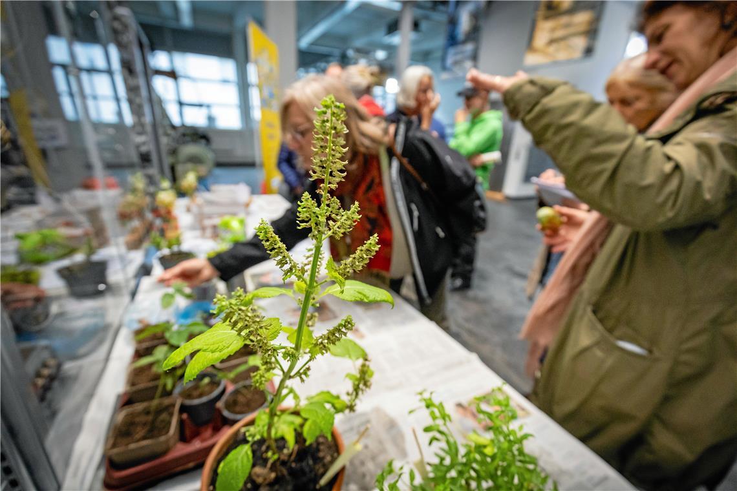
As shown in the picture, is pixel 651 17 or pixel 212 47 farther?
pixel 212 47

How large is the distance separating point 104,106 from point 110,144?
0.22 meters

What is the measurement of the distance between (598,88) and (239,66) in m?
8.88

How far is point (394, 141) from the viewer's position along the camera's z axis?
3.54 feet

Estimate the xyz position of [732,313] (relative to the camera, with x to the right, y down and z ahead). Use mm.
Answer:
(777, 144, 701)

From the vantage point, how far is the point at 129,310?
43.5 inches

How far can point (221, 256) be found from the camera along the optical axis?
0.97 m

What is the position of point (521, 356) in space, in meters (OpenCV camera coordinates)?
(0.93, 0.68, 2.00)

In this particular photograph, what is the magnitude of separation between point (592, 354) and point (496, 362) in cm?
121

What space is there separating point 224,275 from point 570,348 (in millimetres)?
998

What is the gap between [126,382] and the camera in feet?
2.52

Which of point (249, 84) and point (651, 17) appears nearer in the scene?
point (651, 17)

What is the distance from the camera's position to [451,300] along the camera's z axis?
265 cm

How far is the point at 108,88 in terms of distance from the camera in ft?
5.79

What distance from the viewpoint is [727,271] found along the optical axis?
2.23ft

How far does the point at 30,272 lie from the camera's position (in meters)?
0.90

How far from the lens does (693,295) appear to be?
710 mm

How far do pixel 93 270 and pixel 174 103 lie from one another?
9.62 metres

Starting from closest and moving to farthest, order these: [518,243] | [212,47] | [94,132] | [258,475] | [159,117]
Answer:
[258,475], [94,132], [159,117], [518,243], [212,47]

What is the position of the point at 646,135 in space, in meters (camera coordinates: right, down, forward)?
(0.66, -0.26, 0.78)

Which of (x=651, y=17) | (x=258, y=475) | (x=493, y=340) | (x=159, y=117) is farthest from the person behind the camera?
(x=159, y=117)

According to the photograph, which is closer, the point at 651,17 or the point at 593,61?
the point at 651,17

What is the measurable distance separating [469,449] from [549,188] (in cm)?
108
